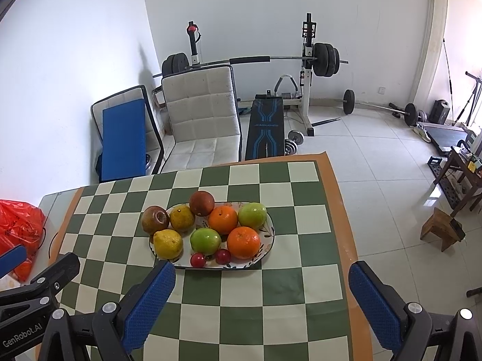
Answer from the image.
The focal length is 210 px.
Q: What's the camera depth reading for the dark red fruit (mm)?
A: 422 mm
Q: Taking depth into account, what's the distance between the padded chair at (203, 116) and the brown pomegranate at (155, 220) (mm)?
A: 854 mm
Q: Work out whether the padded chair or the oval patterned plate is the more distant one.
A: The padded chair
